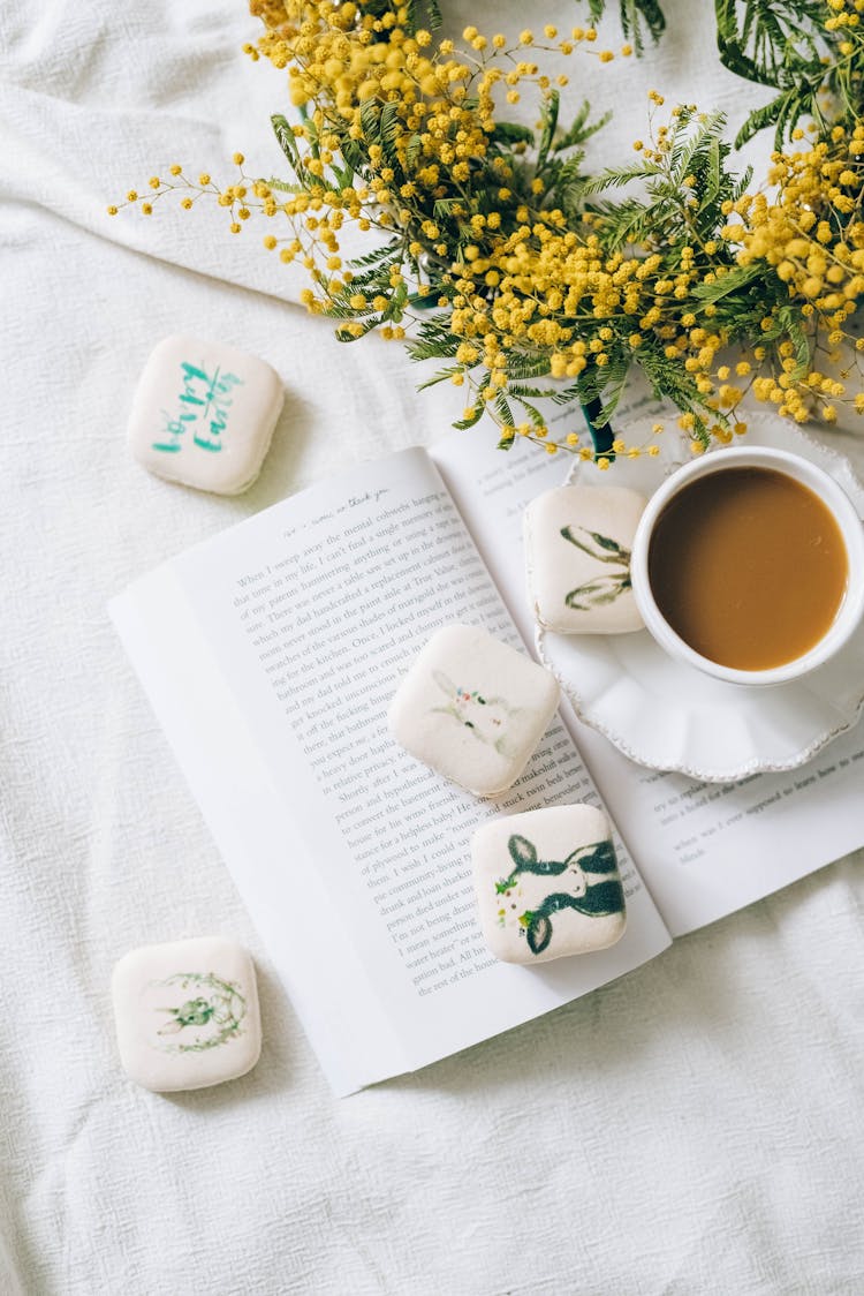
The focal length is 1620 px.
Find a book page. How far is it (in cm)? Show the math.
Position in the image: (336, 773)
Endpoints: (270, 513), (446, 1053)
Apparent span = sqrt((446 - 270)^2 + (1053 - 513)^2) = 568 px
Actual span ≈ 20.2 cm
Depth = focal length * actual span / apparent span = 1620 * 20.2 / 568 = 57.6 cm
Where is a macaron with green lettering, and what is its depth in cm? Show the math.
Position in the image: (205, 414)
Endpoints: (183, 334), (227, 494)
Apparent span = sqrt((227 - 183)^2 + (494 - 334)^2) = 166 px
Actual span ≈ 6.0 cm
Depth = focal length * actual span / apparent span = 1620 * 6.0 / 166 = 58.6 cm
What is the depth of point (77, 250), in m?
0.60
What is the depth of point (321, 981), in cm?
57.7
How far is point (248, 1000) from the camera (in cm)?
57.5
